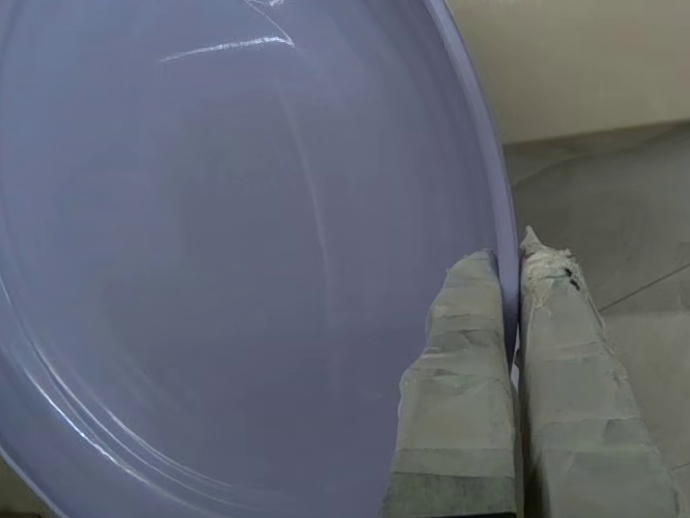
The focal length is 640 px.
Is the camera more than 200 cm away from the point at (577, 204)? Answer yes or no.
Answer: No
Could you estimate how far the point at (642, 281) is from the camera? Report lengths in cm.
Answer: Roughly 100.7 cm
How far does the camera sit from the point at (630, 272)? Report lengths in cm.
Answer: Roughly 101.2 cm
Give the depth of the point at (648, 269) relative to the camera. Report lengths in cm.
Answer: Roughly 99.9 cm
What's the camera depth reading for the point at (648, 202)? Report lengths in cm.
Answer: Roughly 97.8 cm
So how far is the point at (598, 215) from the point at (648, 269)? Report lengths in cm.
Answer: Roughly 12.6 cm
